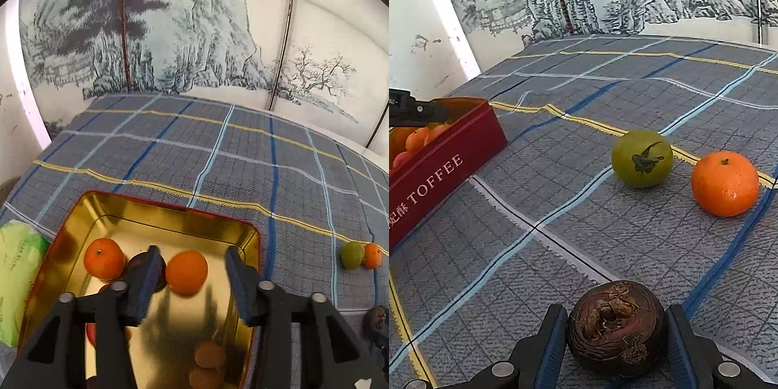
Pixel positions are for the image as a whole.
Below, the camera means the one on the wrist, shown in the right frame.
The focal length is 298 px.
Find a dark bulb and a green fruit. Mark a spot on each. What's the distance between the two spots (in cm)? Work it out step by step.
Dark bulb: pixel (616, 328), depth ≈ 10.7 cm
Green fruit: pixel (642, 159), depth ≈ 16.6 cm
Difference in the image plane ≈ 7.9 cm
Depth difference = 16.6 − 10.7 = 5.9 cm
Straight-line distance = √(difference in the image plane² + depth difference²) = √(7.9² + 5.9²) = 9.9 cm
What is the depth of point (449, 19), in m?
0.791
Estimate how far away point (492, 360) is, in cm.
12.9
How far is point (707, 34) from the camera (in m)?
0.535
